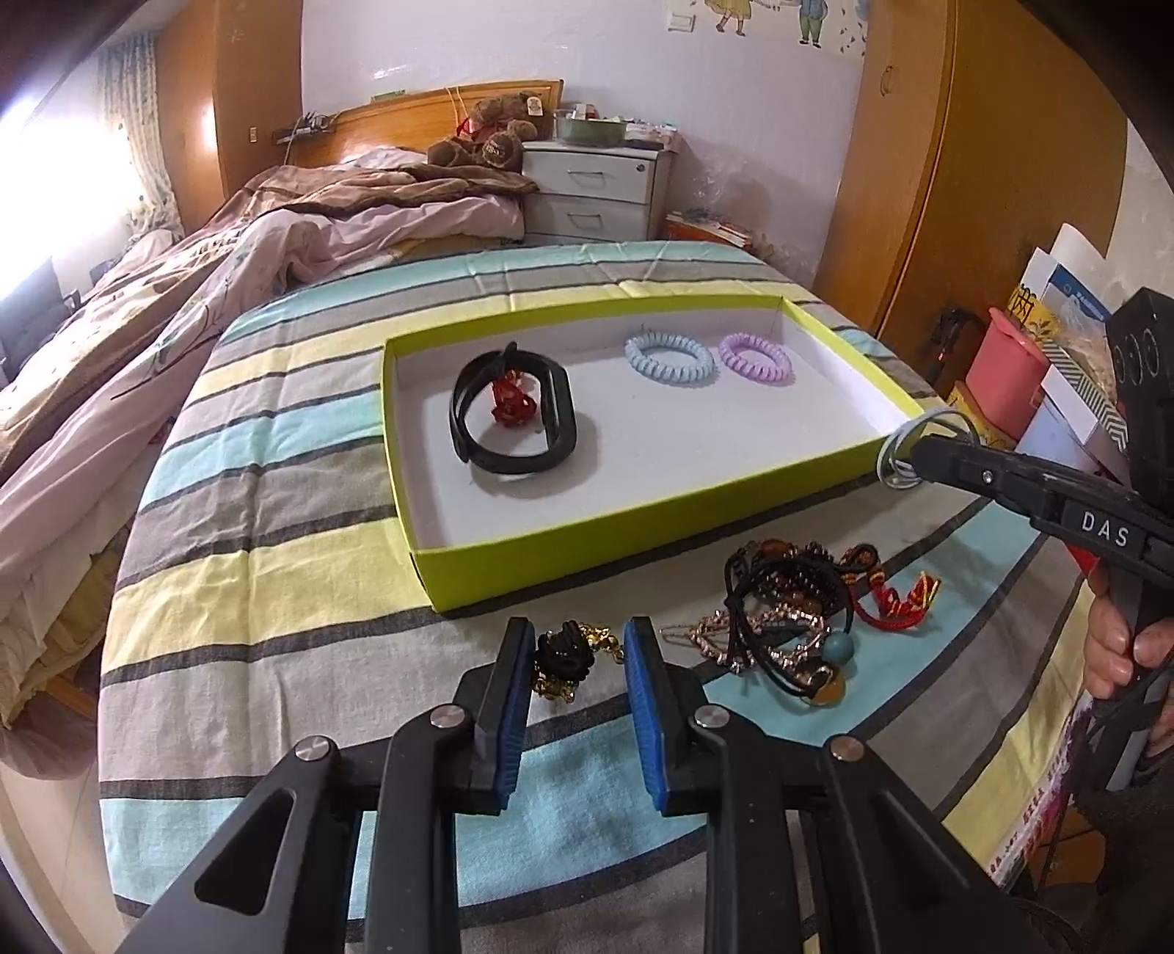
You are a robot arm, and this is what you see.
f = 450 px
**Question:** Which is nearer to us in this shot, the black wristband at (x=556, y=409) or the striped bedspread at (x=271, y=617)?
**Answer:** the striped bedspread

**Question:** the black wristband at (x=556, y=409), width
**Answer:** 54 millimetres

